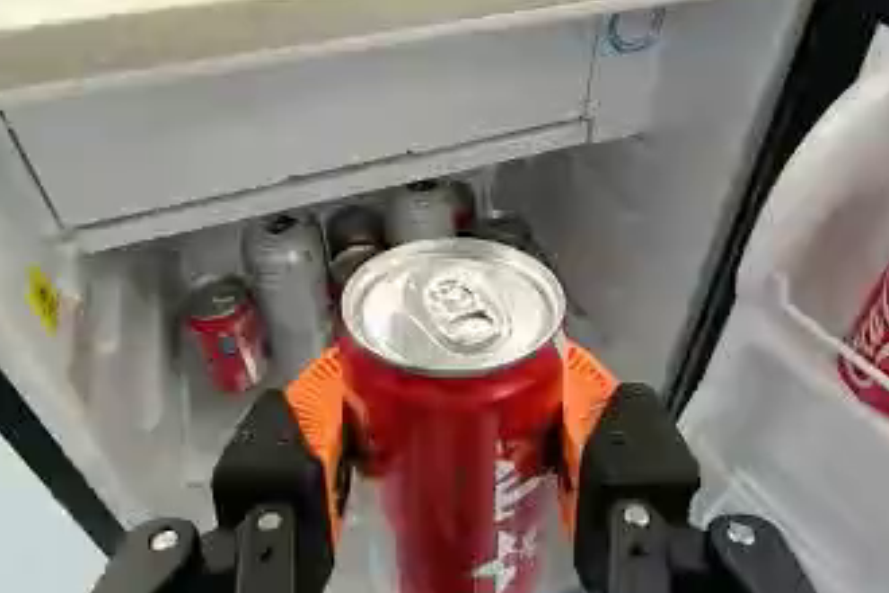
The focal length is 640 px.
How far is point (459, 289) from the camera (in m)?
0.163
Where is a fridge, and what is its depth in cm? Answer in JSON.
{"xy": [717, 122], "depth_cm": 38.3}
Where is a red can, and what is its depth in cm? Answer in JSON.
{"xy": [222, 316], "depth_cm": 51.1}
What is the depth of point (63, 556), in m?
0.850
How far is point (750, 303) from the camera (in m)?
0.333
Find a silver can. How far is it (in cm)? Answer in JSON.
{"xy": [424, 208], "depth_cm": 53.9}
